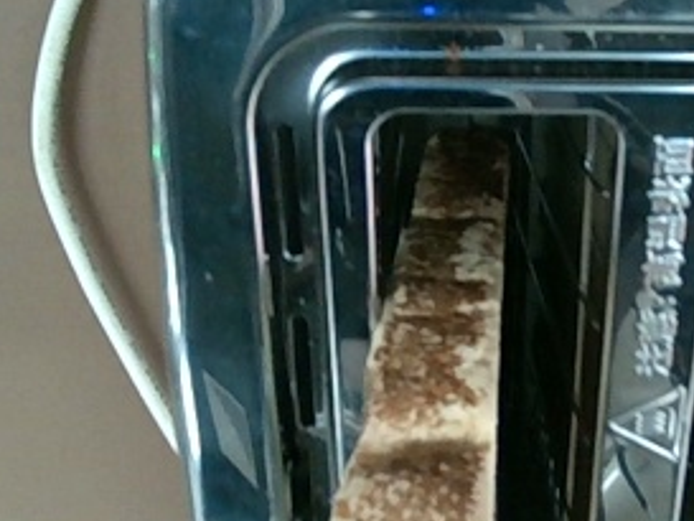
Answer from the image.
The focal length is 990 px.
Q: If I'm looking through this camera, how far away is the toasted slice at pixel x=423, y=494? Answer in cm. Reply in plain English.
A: Its depth is about 12.7 cm.
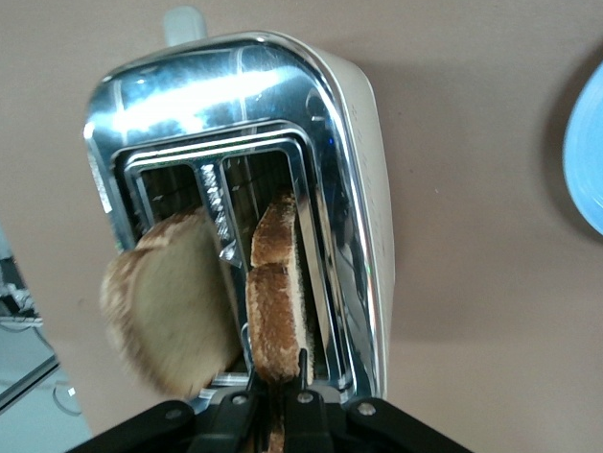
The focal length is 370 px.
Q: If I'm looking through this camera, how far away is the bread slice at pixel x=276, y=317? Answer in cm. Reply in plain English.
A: Its depth is about 13.5 cm.
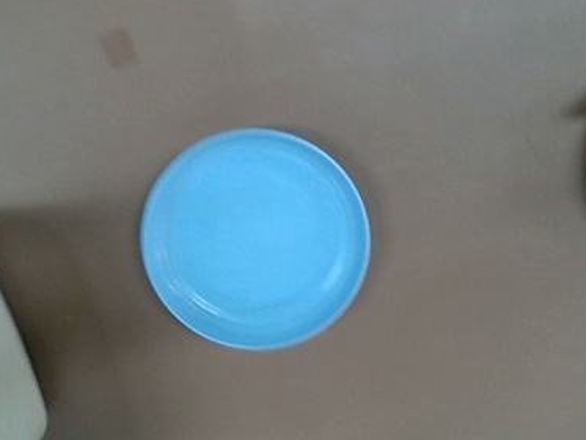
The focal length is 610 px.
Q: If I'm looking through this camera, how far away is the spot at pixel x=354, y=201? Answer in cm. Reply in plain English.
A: Its depth is about 53.2 cm.
